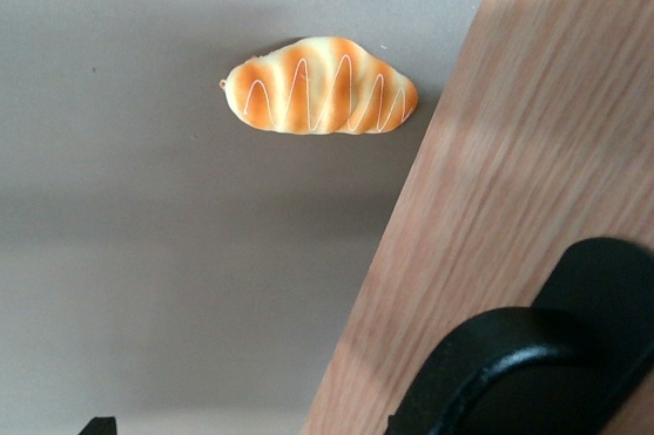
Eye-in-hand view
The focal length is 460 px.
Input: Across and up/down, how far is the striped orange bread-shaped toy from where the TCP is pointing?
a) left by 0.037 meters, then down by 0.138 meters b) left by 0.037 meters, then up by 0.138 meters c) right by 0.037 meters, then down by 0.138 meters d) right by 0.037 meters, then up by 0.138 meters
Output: d
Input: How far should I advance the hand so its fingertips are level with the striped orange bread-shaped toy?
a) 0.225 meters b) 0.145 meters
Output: b
